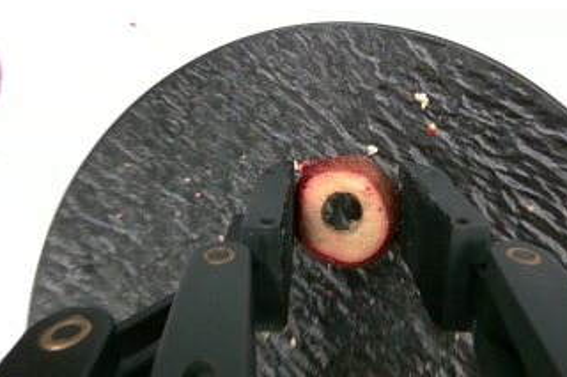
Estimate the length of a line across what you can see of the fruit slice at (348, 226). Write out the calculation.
Actual size: about 2.5 cm
Edges: (348, 156), (348, 266)
Apparent size = 266 - 156 = 110 px
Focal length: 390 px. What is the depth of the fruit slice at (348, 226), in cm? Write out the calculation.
Distance from the camera = focal length * actual size / apparent size = 390 * 2.5 / 110 = 8.9 cm
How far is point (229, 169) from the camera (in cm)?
14.3
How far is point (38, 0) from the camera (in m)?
0.19
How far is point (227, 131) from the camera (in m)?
0.14
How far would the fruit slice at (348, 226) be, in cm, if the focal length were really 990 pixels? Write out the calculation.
Distance from the camera = focal length * actual size / apparent size = 990 * 2.5 / 110 = 22.5 cm
